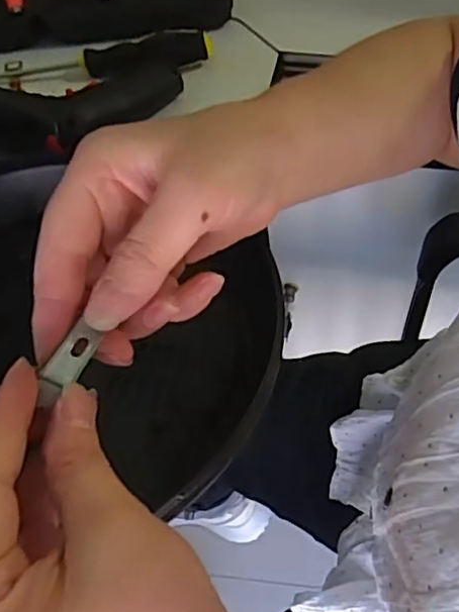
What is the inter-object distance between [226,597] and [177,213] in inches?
35.48

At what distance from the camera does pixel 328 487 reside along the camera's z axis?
20.78 inches

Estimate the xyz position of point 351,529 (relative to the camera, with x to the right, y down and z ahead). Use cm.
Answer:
(9.8, 17.7, 46.3)

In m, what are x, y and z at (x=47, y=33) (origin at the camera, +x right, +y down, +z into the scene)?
(-0.154, -0.238, 0.540)

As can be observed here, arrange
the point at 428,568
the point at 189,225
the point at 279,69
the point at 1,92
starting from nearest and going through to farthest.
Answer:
the point at 189,225
the point at 428,568
the point at 1,92
the point at 279,69

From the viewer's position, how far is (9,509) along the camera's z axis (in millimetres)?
183

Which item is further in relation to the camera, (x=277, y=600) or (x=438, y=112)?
(x=277, y=600)

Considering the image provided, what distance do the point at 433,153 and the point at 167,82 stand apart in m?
0.221

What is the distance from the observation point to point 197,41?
495 mm

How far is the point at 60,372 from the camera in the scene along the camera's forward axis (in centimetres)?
21.7

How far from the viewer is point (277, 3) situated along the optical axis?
556 mm

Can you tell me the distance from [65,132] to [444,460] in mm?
330

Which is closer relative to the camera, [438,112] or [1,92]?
[438,112]

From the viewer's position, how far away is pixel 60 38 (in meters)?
0.543

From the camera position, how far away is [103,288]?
21.7 centimetres

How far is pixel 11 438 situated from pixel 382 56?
0.274 m

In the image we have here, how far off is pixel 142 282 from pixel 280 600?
0.897 m

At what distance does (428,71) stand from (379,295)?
0.565 m

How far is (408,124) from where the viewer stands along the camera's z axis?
1.079 feet

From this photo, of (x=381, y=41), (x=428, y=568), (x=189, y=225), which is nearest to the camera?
(x=189, y=225)

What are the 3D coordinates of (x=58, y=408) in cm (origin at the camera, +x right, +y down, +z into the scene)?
(-5.4, 3.3, 20.8)

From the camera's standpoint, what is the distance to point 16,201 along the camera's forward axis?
0.404 m

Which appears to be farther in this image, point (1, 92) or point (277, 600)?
point (277, 600)
